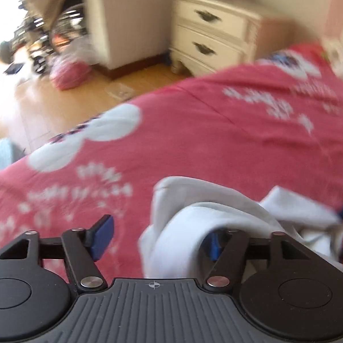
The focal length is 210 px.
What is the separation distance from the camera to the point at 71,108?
105.9 cm

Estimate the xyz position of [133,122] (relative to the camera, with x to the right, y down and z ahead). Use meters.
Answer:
(-0.054, -0.072, 0.299)

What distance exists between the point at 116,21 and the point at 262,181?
1162mm

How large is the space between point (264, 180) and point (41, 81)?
5.302 feet

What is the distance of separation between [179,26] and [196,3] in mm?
203

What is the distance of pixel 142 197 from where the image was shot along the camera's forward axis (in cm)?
23.1

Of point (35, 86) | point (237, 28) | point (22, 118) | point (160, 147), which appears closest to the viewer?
point (160, 147)

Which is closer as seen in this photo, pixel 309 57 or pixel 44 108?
pixel 309 57

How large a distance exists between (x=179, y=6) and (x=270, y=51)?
520 millimetres

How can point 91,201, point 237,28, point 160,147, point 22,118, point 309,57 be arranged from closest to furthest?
point 91,201 < point 160,147 < point 309,57 < point 237,28 < point 22,118

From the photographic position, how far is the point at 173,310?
0.163 ft

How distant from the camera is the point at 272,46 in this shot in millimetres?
790

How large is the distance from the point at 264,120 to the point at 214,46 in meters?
0.77

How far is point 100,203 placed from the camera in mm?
223

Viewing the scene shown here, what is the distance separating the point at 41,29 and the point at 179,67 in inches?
39.80

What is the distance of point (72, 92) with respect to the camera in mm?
1158

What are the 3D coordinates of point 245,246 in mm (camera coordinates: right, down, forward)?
(32, 32, 84)

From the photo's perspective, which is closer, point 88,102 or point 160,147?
point 160,147

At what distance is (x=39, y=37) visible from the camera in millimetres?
1101

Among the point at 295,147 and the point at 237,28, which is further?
the point at 237,28

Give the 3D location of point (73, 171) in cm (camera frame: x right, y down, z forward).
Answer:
(-12.2, 0.0, 24.5)

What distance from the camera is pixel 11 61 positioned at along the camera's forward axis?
1121 mm

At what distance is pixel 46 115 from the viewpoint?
1.03 metres
